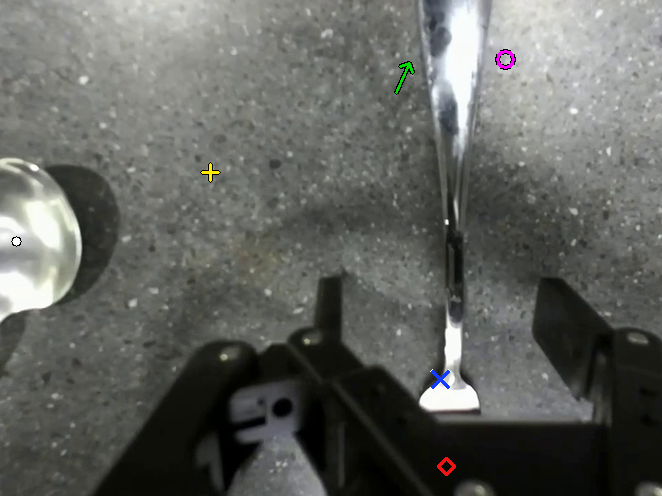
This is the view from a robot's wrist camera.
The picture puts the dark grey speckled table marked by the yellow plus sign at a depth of 165 mm.
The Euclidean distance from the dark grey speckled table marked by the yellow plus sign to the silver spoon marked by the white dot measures 62 mm.
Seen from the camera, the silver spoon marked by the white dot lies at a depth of 157 mm.
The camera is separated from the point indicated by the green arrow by 152 mm.
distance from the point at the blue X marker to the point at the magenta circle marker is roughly 111 mm
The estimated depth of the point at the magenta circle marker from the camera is 151 mm.
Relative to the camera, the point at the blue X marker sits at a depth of 185 mm.
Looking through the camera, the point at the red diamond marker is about 73 mm away.
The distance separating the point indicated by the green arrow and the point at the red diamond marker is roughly 118 mm.
